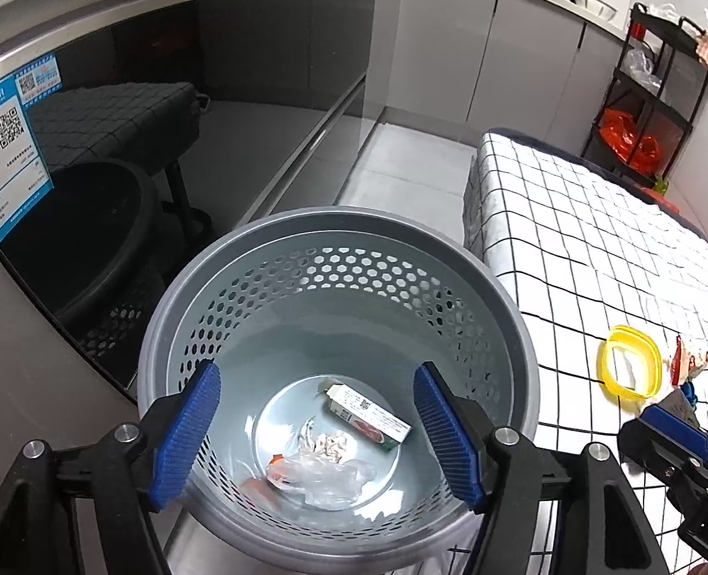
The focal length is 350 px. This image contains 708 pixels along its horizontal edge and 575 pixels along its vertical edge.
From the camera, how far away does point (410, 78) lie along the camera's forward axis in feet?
3.92

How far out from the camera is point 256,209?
1.326ft

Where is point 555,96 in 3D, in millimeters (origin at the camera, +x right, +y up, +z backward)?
(829, 742, -1046)

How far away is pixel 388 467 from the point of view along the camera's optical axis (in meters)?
0.37

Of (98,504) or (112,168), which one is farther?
(112,168)

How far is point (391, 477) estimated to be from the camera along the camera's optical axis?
14.36 inches

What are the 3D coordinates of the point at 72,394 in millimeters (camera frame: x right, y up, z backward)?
(-189, -77, -168)

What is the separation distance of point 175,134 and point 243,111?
0.353 ft

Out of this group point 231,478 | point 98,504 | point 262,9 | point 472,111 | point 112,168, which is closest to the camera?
point 98,504

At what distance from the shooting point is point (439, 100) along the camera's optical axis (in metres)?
1.23

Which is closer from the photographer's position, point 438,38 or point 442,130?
point 438,38

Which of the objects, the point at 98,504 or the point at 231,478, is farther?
the point at 231,478

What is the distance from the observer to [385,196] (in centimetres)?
105.3

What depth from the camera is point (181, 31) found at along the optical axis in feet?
0.54

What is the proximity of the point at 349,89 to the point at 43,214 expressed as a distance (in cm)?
69.6

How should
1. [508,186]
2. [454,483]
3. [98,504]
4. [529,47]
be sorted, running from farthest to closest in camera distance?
[529,47], [508,186], [454,483], [98,504]

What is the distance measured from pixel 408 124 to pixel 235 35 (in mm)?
1278

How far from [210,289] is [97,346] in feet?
0.33

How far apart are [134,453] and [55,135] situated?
0.511 feet

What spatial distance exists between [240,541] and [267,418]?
29.4cm

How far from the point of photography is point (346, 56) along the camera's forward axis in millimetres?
561

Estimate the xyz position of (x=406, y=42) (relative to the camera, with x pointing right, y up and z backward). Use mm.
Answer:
(229, 940, -1074)

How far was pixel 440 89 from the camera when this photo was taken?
119.8 cm
